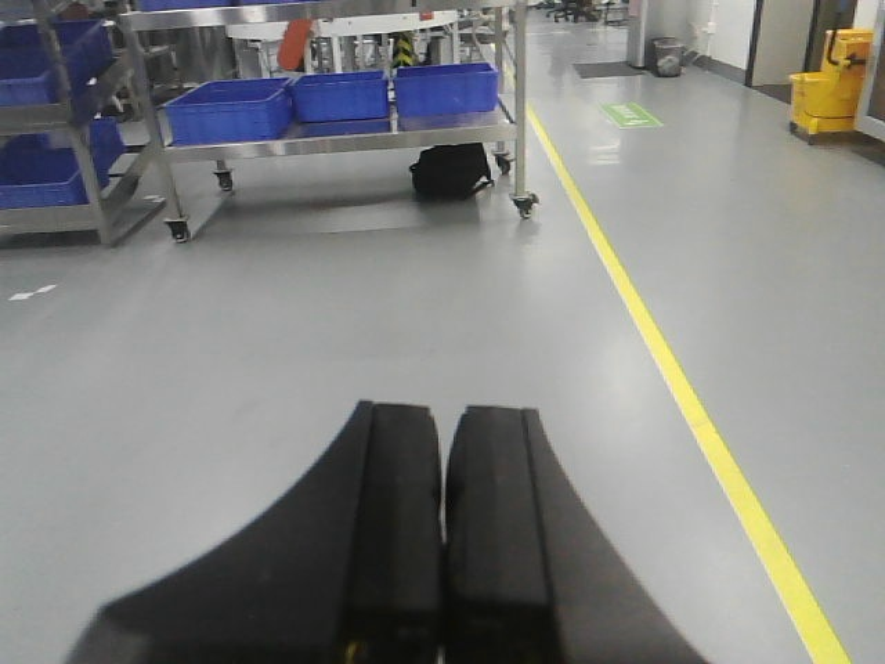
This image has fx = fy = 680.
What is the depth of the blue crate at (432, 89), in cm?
288.2
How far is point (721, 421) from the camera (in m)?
1.570
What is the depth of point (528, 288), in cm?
220.9
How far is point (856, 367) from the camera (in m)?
1.741
